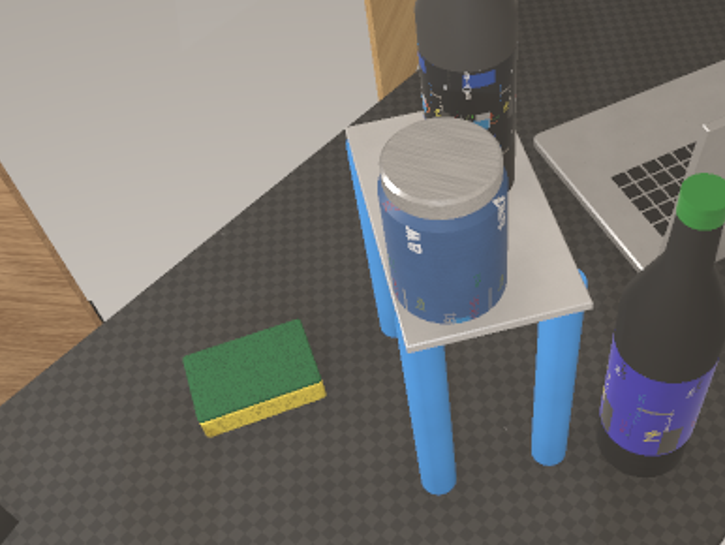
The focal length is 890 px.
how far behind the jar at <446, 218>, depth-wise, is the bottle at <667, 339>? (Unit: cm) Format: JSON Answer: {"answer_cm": 9.3}
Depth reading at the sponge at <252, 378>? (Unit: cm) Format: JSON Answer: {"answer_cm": 78.4}
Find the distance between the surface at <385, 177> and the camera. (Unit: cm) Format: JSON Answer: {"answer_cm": 47.9}
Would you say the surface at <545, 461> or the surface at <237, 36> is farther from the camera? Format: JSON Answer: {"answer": "surface at <237, 36>"}
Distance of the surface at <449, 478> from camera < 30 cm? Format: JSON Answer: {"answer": false}
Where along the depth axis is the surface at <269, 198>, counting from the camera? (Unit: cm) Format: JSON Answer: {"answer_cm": 96.4}
